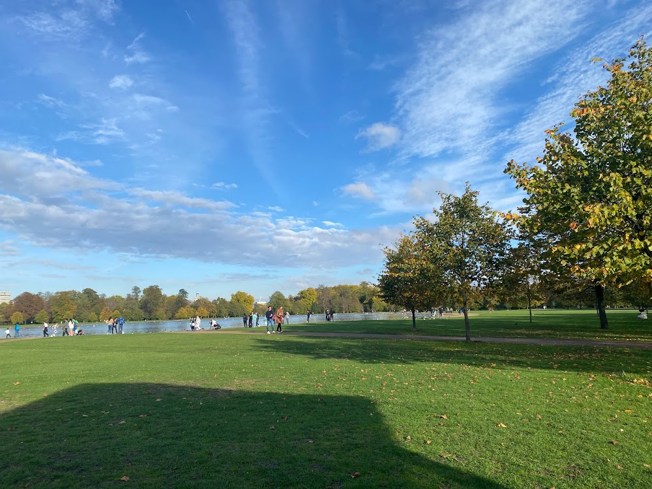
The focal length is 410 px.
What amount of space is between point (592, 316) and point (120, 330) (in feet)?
176

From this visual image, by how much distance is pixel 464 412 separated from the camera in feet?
23.7

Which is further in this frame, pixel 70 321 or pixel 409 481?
pixel 70 321

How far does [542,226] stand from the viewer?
1153 centimetres

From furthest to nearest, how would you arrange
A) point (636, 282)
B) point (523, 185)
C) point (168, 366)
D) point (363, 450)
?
point (636, 282) → point (168, 366) → point (523, 185) → point (363, 450)

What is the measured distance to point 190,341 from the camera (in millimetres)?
26500

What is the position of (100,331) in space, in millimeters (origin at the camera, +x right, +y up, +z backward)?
(-30883, -11898, -55406)

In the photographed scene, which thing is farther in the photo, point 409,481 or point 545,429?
point 545,429

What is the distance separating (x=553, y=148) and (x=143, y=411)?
41.6 feet

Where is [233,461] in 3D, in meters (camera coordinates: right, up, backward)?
(-1.18, -2.75, -5.13)

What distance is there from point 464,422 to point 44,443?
254 inches

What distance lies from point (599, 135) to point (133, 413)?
1319 cm

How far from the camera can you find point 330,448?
5.53 meters

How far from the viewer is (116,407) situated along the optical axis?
26.7ft

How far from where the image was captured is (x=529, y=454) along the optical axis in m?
5.20

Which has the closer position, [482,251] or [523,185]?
[523,185]

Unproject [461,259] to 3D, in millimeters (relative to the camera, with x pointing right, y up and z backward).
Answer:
(6577, -745, -19703)

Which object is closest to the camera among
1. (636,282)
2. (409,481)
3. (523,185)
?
(409,481)

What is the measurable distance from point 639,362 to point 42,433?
621 inches

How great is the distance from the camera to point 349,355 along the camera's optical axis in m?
16.2

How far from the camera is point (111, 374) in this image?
1238 centimetres

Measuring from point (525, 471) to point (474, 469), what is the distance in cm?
58

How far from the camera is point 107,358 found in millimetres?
17016
